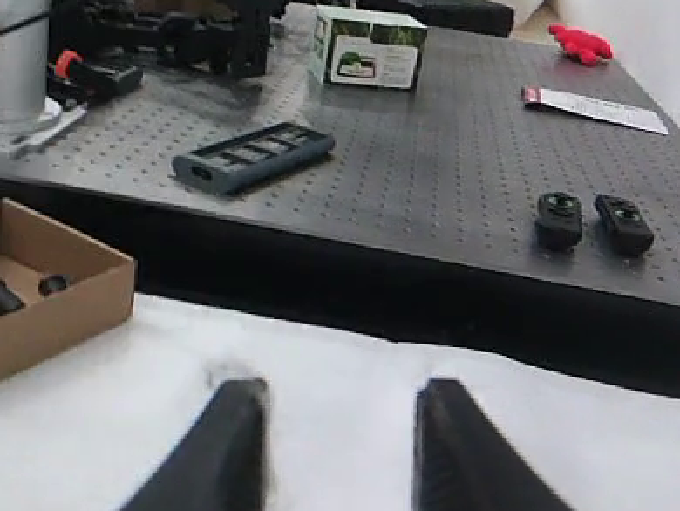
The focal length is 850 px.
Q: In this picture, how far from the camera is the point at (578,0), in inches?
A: ~79.2 inches
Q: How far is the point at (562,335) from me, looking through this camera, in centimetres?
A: ~72.7 centimetres
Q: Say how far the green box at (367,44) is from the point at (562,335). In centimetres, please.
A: ~57.2 centimetres
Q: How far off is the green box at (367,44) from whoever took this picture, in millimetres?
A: ~1148 millimetres
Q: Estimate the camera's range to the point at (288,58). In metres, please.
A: ~1.227 metres
